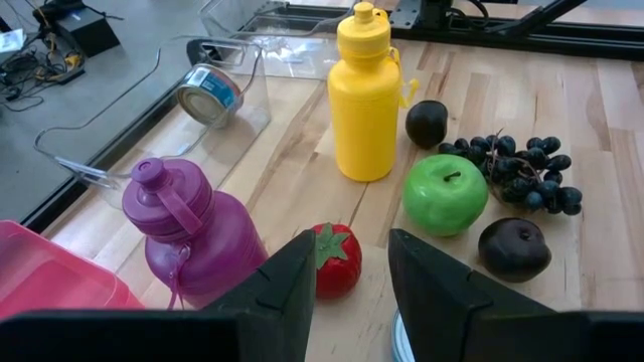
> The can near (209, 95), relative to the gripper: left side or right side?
left
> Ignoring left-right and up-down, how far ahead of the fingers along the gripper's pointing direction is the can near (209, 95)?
35.1 centimeters
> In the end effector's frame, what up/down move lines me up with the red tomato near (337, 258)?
down by 9.7 centimeters
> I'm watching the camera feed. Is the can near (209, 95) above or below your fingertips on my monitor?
above
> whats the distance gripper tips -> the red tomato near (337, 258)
17.0 centimeters
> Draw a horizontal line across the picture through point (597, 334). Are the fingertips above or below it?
above
